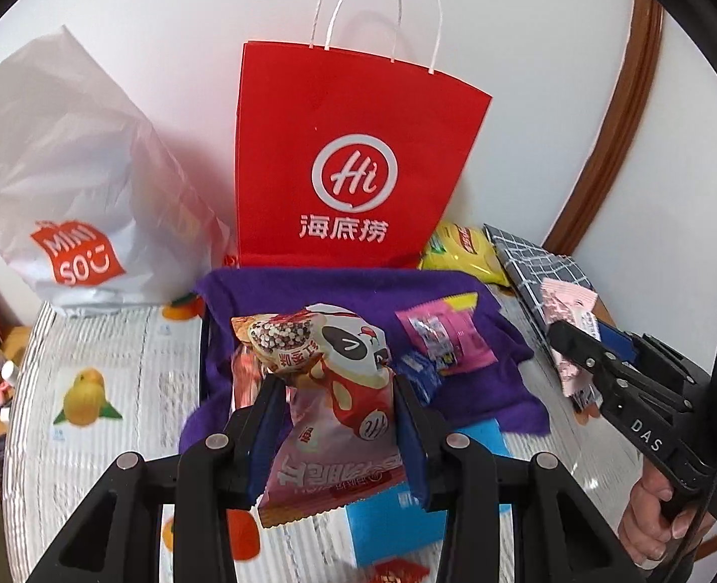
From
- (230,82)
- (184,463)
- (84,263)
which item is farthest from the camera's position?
(230,82)

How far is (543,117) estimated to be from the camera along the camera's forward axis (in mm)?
411

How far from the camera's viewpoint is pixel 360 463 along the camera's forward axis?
0.095 metres

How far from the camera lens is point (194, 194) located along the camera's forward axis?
28.7 centimetres

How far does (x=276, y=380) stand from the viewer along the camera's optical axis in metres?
0.099

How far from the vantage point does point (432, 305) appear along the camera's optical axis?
327 mm

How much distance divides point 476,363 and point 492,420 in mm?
91

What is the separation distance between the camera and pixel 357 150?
26.4 cm

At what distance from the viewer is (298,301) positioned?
1.126ft

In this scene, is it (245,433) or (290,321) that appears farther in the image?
(290,321)

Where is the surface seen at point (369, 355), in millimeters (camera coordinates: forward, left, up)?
(100, -4, -21)

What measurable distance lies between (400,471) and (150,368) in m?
0.265

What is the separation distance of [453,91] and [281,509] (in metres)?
0.318

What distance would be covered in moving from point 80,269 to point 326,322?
279 millimetres

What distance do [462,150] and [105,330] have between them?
0.432 metres

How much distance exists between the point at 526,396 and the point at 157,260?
0.406 m

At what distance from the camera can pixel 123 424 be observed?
20.1 cm

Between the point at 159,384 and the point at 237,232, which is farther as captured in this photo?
the point at 237,232

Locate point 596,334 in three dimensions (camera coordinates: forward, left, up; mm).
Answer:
(159, -160, -27)

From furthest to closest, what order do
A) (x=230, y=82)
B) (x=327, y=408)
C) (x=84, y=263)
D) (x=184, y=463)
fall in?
(x=230, y=82) > (x=84, y=263) > (x=327, y=408) > (x=184, y=463)

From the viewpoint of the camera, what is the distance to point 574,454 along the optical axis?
0.286 meters

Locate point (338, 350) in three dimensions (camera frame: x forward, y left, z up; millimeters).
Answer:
(97, 6, -19)

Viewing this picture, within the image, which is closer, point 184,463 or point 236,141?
point 184,463
